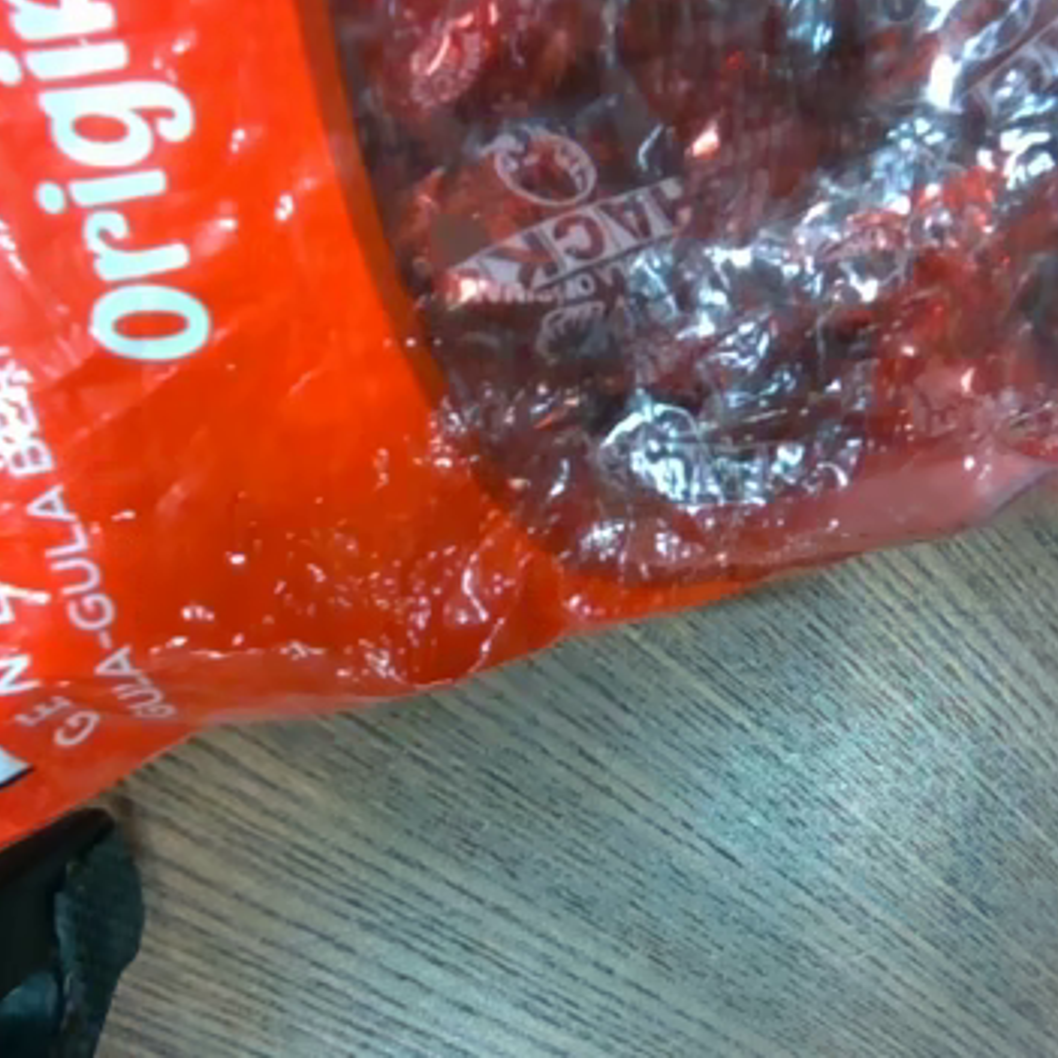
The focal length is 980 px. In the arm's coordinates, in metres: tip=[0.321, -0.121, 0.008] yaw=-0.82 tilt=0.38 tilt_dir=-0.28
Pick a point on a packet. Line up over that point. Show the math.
Packet: pixel (387, 321)
Spot straight below the gripper: (561, 762)
Gap right in the image ≈ -0.021 m
Gap up in the image ≈ 0.052 m
Image right, in the arm's axes = (cos(yaw), sin(yaw)) = (cos(-0.82), sin(-0.82)) = (0.682, -0.731)
Image up, in the arm's axes = (-sin(yaw), cos(yaw)) = (0.731, 0.682)
Move = gap right × image right + gap up × image up = -0.021 × (0.682, -0.731) + 0.052 × (0.731, 0.682) = (0.024, 0.051) m
New position = tip + move = (0.321, -0.121) + (0.024, 0.051) = (0.345, -0.070) m
Distance to move = √(0.024² + 0.051²) = 0.056 m
Lined up before the move (within 0.02 m)? 0.056 ≥ 0.02, so no
